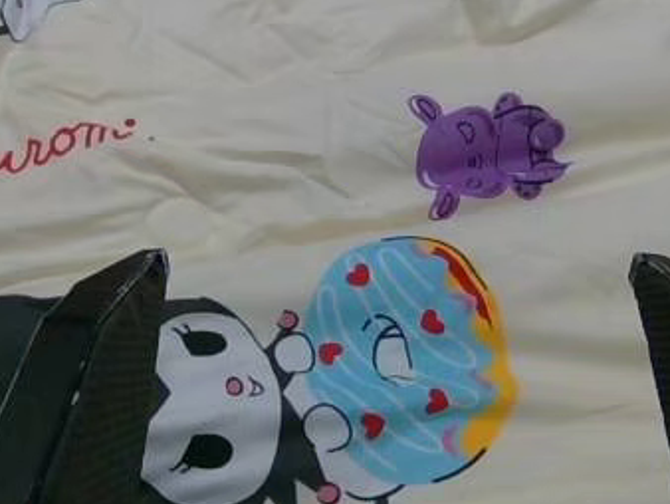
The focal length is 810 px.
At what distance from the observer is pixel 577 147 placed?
0.543 meters

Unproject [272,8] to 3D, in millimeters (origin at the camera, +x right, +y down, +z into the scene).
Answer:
(-46, -179, 596)

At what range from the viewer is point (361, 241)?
48.1cm

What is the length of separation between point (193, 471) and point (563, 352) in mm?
205

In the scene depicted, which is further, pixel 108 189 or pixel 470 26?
pixel 470 26

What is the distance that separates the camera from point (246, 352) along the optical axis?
427 millimetres

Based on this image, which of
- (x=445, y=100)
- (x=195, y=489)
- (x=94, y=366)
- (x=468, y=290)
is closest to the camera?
(x=94, y=366)

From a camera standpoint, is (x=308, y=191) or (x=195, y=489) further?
(x=308, y=191)

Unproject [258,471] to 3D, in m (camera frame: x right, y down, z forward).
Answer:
(-0.036, 0.103, 0.398)

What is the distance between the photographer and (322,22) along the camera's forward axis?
23.27 inches

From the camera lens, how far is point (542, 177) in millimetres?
526

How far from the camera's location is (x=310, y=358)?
1.417 feet

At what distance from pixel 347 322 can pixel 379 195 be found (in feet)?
0.318

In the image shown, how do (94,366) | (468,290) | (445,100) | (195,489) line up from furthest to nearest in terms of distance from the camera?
1. (445,100)
2. (468,290)
3. (195,489)
4. (94,366)

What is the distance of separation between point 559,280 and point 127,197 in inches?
10.14

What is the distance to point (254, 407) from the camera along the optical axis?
41.1 cm

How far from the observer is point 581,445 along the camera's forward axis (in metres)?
0.423

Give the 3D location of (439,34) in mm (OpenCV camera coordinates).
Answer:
(76, -158, 590)

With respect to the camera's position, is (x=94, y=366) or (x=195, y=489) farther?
(x=195, y=489)

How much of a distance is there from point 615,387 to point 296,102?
10.41 inches

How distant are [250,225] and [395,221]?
0.284ft

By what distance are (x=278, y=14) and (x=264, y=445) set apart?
0.326 m

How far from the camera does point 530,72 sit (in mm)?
569
